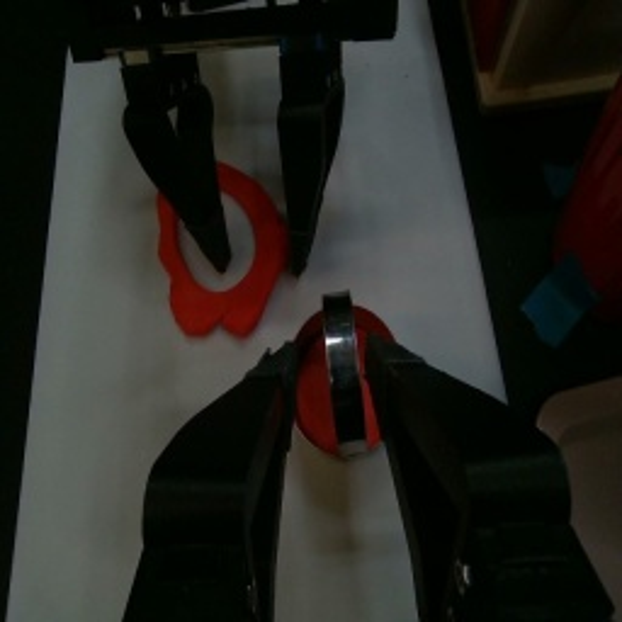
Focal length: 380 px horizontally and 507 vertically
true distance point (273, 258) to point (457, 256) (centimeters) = 10.8
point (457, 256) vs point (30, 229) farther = point (30, 229)
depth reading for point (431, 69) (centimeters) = 25.7
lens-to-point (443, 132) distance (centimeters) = 24.4
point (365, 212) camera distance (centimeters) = 23.6
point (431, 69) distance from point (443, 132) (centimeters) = 3.9
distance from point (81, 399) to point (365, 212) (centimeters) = 18.9
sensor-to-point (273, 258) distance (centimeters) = 22.2
